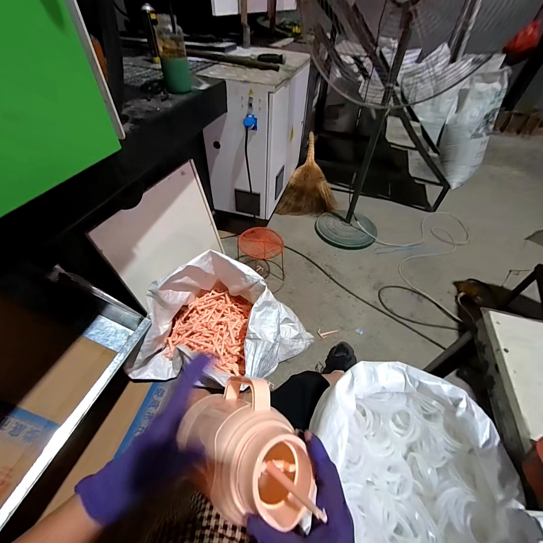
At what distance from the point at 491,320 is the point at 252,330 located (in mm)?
578

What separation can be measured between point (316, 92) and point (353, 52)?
32.5 cm

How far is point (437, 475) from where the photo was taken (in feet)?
1.588

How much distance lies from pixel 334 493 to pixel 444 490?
13.07 inches

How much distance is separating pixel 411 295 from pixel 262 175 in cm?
99.4

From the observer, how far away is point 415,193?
1.797m

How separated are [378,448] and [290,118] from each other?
1.443m

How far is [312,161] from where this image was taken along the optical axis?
1.815m

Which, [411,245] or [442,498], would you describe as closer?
[442,498]

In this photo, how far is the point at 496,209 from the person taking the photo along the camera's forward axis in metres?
1.665

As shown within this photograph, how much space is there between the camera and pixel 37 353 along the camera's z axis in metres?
0.786

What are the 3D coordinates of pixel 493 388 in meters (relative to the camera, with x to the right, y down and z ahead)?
(0.442, 0.234, 0.514)

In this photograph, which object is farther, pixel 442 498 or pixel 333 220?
pixel 333 220

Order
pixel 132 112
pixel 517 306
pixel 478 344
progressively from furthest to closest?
pixel 517 306
pixel 132 112
pixel 478 344

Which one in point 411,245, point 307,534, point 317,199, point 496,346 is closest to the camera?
point 307,534

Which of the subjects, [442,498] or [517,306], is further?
[517,306]

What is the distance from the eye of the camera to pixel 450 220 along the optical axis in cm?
177.2

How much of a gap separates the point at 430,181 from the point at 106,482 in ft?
7.187

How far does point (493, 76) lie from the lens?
1.738 meters

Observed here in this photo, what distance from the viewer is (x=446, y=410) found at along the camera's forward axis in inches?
20.42

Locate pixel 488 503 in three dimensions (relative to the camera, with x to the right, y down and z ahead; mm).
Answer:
(352, 377, 419)

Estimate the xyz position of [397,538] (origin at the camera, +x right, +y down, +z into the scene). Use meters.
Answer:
(0.216, 0.457, 0.439)

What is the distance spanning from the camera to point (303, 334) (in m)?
1.111
